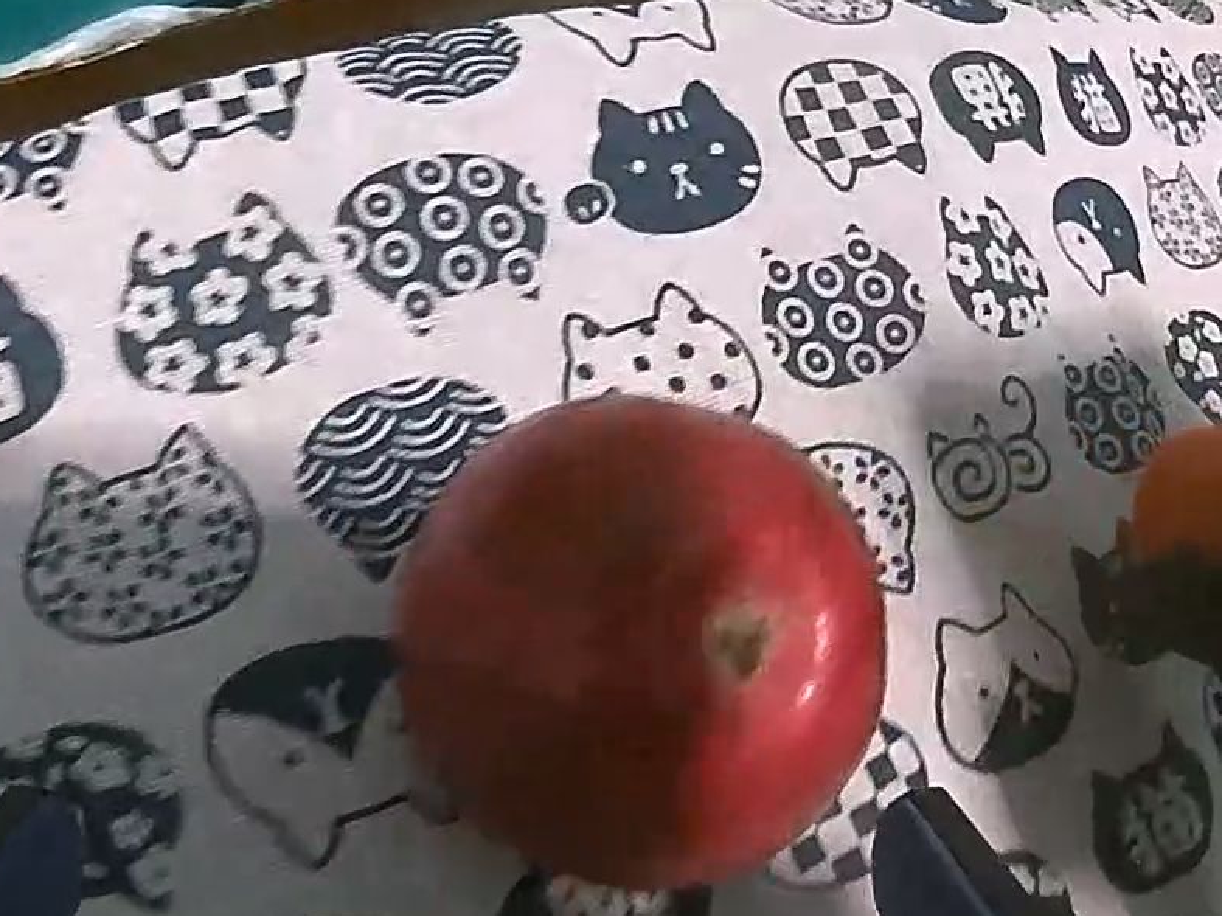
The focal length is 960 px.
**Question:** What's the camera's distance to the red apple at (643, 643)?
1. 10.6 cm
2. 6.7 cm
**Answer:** 1

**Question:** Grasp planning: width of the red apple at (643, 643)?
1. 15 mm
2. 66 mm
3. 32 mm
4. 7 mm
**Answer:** 2

